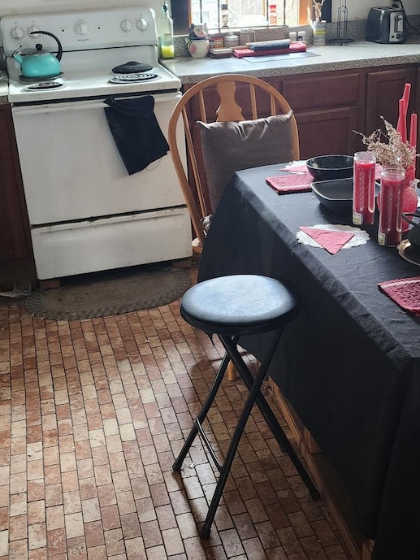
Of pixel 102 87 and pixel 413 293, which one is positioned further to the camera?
pixel 102 87

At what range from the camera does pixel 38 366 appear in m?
3.02

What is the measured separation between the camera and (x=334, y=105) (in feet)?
12.5

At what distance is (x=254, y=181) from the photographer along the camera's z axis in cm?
256

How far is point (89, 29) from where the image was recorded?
3816mm

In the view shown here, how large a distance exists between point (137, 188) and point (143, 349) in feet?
2.78

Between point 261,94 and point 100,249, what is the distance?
1.07m

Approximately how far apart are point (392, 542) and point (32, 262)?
2442 millimetres

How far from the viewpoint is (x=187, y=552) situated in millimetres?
2083

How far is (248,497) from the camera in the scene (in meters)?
2.26

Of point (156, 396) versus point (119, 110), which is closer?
point (156, 396)

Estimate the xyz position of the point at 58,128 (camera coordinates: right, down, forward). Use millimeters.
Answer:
(-669, -671, 3356)

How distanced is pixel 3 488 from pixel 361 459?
1.19 metres

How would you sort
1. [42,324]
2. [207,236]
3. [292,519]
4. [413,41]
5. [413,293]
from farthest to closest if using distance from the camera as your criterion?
[413,41] > [42,324] > [207,236] > [292,519] > [413,293]

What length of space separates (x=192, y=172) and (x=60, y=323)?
2.84 ft

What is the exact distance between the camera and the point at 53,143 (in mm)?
3381

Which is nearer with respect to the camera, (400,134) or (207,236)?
(400,134)

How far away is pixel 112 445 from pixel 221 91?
136cm

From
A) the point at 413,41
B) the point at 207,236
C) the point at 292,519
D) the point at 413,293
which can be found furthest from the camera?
the point at 413,41

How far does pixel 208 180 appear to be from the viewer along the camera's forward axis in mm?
2769

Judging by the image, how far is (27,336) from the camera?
325 centimetres

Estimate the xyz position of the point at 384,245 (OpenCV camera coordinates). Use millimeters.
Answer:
(467, -92, 2024)

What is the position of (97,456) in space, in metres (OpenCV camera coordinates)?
(-0.36, 0.56, 2.48)
